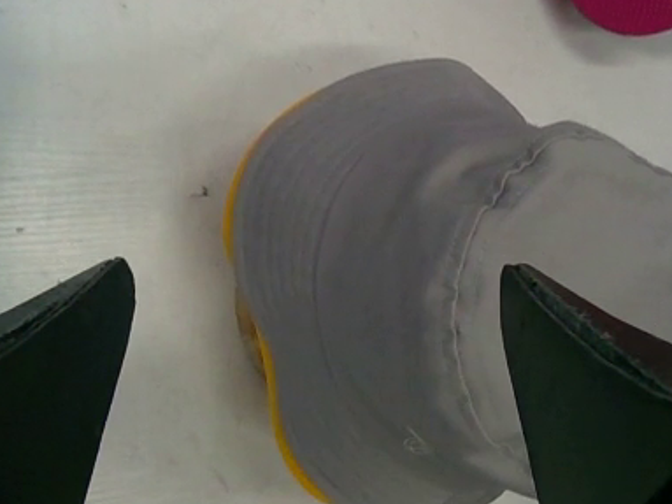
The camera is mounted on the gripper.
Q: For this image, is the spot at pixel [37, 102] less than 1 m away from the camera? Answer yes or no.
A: yes
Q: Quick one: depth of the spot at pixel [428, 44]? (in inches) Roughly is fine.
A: 20 in
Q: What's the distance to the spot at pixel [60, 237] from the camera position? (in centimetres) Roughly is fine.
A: 39 cm
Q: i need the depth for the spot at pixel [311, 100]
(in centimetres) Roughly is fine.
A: 33 cm
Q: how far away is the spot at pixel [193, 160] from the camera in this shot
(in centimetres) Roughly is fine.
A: 43 cm
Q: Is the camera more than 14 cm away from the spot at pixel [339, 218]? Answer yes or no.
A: yes
